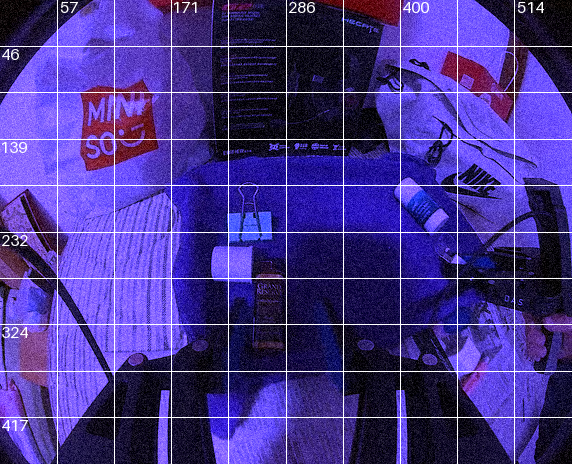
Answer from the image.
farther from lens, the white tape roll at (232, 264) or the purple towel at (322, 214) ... The purple towel
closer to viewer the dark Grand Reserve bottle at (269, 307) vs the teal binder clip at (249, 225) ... The dark Grand Reserve bottle
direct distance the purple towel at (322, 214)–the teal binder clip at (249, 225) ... 8.2 cm
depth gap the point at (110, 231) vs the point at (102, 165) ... 5.2 cm
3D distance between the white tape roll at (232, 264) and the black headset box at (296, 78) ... 22.9 cm
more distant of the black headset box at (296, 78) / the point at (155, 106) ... The black headset box at (296, 78)
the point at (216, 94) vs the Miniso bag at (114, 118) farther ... The point at (216, 94)
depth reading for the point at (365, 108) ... 33.9 cm
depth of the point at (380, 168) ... 26.3 cm
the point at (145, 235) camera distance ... 20.6 cm
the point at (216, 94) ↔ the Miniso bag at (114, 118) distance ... 12.5 cm
